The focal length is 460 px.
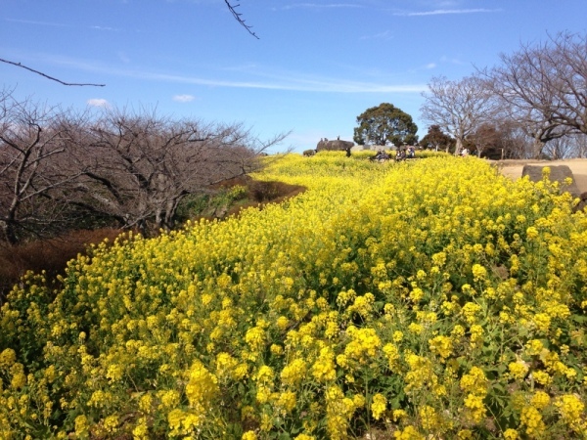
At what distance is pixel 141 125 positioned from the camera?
10.5 meters

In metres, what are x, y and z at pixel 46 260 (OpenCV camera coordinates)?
(-4.04, 0.66, 7.60)

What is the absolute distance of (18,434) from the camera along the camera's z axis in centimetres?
343

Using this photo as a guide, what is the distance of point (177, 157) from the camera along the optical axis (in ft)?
34.4

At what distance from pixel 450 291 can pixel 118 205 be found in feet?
27.3

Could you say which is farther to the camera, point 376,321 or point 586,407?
point 376,321

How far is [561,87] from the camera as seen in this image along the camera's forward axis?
18.3 metres

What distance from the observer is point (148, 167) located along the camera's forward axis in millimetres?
10641

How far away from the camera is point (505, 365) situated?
292 centimetres

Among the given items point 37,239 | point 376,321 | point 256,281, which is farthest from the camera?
point 37,239

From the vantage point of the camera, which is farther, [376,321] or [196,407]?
[376,321]

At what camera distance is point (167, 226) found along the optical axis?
10.7 meters

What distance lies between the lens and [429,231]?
212 inches

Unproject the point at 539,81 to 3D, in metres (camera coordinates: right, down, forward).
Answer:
(9.88, -5.56, 18.66)

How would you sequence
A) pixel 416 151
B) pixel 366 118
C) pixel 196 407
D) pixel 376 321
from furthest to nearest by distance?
pixel 366 118
pixel 416 151
pixel 376 321
pixel 196 407

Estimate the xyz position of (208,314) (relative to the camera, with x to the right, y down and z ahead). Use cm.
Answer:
(-80, 90, 442)

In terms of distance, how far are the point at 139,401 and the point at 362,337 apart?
161 centimetres

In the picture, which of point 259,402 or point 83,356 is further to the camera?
point 83,356

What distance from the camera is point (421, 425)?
2.53 metres

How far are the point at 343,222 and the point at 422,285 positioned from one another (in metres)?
2.05

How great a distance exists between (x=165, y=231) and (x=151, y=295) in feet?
11.6

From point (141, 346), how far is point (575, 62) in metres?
20.0

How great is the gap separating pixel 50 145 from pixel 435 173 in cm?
779
